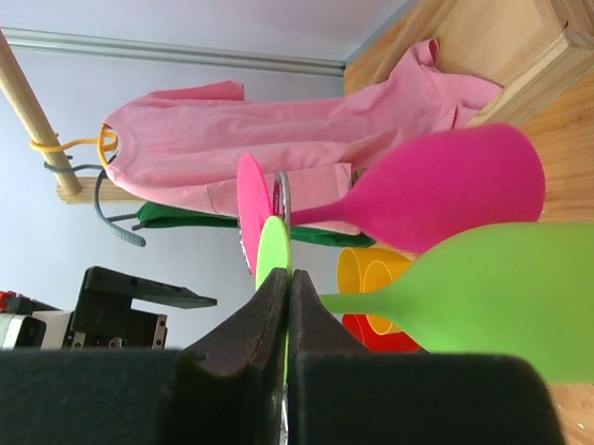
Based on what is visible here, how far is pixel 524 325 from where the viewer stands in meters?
0.139

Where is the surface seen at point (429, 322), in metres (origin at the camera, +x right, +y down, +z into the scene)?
(0.048, 0.036, 0.149)

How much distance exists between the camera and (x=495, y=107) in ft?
1.452

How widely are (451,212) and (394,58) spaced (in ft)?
1.720

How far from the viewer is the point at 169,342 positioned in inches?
37.69

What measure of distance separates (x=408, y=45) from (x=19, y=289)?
89.3 cm

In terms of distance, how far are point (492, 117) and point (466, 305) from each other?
0.374 meters

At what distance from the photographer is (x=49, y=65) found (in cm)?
89.6

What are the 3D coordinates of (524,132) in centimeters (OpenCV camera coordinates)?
(26.2, -10.4, 46.8)

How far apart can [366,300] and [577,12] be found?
1.274ft

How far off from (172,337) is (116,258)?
0.220 metres

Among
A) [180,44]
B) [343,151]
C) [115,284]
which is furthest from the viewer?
[180,44]

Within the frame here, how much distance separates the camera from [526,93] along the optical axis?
415 mm

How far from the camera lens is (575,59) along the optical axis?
37.1 cm

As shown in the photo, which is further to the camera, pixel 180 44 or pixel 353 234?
pixel 180 44

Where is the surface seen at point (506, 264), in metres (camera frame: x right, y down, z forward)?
(0.075, 0.015, 0.146)

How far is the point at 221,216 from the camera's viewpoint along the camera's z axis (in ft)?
1.888

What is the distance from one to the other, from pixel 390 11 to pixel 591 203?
1.839ft

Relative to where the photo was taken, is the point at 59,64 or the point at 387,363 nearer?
the point at 387,363

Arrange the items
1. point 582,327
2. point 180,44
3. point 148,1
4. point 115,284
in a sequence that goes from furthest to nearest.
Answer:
point 180,44 > point 148,1 > point 115,284 > point 582,327

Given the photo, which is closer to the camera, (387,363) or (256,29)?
(387,363)

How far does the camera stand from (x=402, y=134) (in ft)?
1.942

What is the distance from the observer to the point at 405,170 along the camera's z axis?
0.251 m
